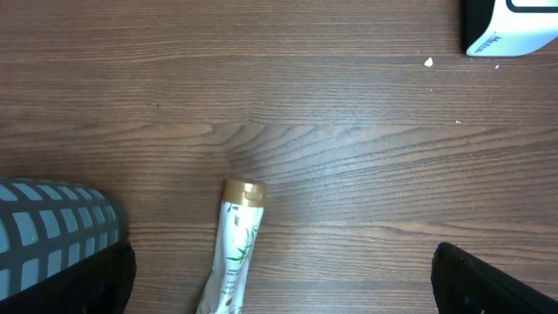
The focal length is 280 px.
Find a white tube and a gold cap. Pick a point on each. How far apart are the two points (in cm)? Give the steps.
White tube: at (241, 215), depth ~ 29.9 cm
Gold cap: at (245, 193), depth ~ 30.2 cm
Offset in the image plane ~ 2.3 cm
Depth offset = 30.2 - 29.9 = 0.3 cm
Total distance = sqrt(offset in the image plane**2 + depth offset**2) = sqrt(2.3**2 + 0.3**2) = 2.3 cm
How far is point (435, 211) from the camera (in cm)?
35.2
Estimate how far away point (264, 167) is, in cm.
35.1
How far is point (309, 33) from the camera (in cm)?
36.3
